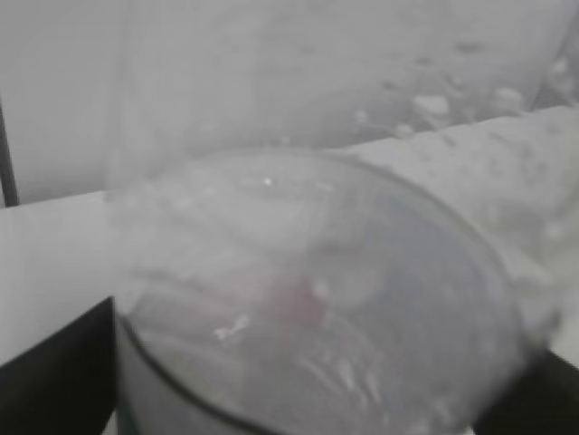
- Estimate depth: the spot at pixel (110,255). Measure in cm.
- ~24.1 centimeters
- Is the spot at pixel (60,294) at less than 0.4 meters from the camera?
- yes
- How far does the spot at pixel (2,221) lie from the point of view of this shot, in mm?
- ~249 millimeters
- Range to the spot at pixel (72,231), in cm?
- ~25.2 centimeters
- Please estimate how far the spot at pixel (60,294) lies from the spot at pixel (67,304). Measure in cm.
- ~0.8 centimeters
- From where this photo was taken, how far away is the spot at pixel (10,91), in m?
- ~0.239 meters
